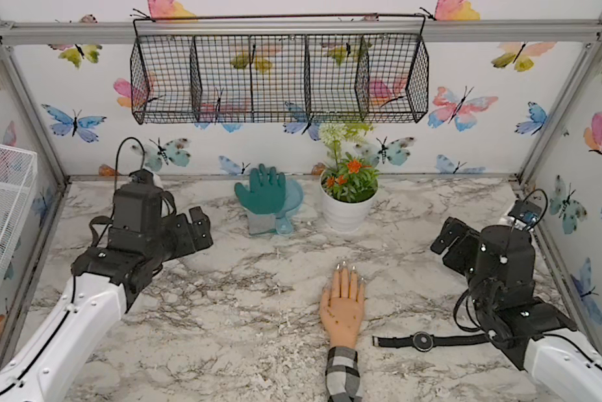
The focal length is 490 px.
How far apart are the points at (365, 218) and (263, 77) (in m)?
0.389
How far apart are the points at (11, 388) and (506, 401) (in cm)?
80.9
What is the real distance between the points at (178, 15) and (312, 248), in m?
0.551
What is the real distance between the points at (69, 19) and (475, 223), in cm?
97.9
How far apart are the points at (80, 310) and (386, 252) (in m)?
0.730
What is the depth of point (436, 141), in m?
1.179
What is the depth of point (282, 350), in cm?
94.1
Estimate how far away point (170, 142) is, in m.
1.197
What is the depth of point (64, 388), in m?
0.485
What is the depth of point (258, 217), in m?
1.133
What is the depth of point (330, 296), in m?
0.995
